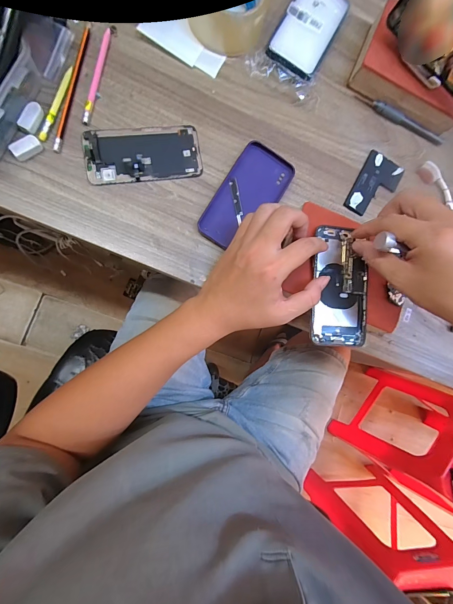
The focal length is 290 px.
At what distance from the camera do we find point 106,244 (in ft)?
1.15

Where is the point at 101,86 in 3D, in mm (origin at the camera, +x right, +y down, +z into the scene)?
(-153, -264, 359)

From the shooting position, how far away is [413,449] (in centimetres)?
116.4

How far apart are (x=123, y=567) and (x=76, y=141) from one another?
1.343 feet

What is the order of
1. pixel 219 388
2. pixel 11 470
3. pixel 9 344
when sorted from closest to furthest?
pixel 11 470 → pixel 219 388 → pixel 9 344

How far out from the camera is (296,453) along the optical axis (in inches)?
20.47

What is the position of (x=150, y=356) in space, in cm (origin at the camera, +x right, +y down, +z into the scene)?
(-8.1, 5.9, 31.3)

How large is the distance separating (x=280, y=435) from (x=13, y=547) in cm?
42.8

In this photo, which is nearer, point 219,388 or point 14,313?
point 219,388

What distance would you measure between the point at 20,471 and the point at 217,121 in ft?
1.41

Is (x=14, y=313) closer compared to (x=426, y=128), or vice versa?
(x=426, y=128)

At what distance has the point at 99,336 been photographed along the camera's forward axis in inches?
23.61

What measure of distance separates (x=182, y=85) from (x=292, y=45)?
0.16 m

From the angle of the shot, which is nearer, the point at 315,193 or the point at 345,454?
the point at 315,193

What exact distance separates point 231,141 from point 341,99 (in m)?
0.18

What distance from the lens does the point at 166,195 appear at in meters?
0.37

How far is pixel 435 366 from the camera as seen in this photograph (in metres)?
0.41

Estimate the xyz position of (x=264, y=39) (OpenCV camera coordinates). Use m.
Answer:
(0.051, -0.351, 0.391)

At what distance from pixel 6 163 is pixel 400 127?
52.3 cm

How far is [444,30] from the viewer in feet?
1.13

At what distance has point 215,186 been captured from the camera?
0.38 meters

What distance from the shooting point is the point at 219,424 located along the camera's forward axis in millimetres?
463

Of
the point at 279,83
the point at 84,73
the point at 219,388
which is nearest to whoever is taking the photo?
the point at 84,73
